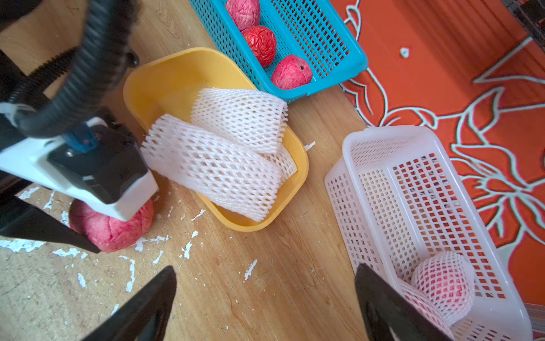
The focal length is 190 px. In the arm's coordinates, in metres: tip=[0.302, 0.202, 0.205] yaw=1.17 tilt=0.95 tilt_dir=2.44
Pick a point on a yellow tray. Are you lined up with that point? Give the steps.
Yellow tray: at (148, 85)
Where the gripper would land, going straight down: (212, 264)
Error right in the image ≈ -0.117 m
Error up in the image ≈ 0.205 m
Image right, in the arm's axes = (cos(yaw), sin(yaw)) = (cos(1.17), sin(1.17)) = (0.390, 0.921)
Image up, in the arm's axes = (-sin(yaw), cos(yaw)) = (-0.921, 0.390)
Move = error right · image right + error up · image up = -0.117 · (0.390, 0.921) + 0.205 · (-0.921, 0.390) = (-0.234, -0.028) m
New position = tip + move = (0.302, 0.202) + (-0.234, -0.028) = (0.068, 0.174) m
Length of the move = √((-0.234)² + (-0.028)²) = 0.236 m
Lined up (within 0.02 m)? 0.236 ≥ 0.02, so no
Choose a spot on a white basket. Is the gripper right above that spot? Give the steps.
White basket: at (348, 141)
Where the gripper would land, going straight down: (212, 264)
Error right in the image ≈ 0.160 m
Error up in the image ≈ 0.155 m
Image right, in the arm's axes = (cos(yaw), sin(yaw)) = (cos(1.17), sin(1.17)) = (0.390, 0.921)
Image up, in the arm's axes = (-sin(yaw), cos(yaw)) = (-0.921, 0.390)
Move = error right · image right + error up · image up = 0.160 · (0.390, 0.921) + 0.155 · (-0.921, 0.390) = (-0.080, 0.208) m
New position = tip + move = (0.302, 0.202) + (-0.080, 0.208) = (0.222, 0.410) m
Length of the move = √((-0.080)² + 0.208²) = 0.223 m
Lined up (within 0.02 m)? 0.223 ≥ 0.02, so no
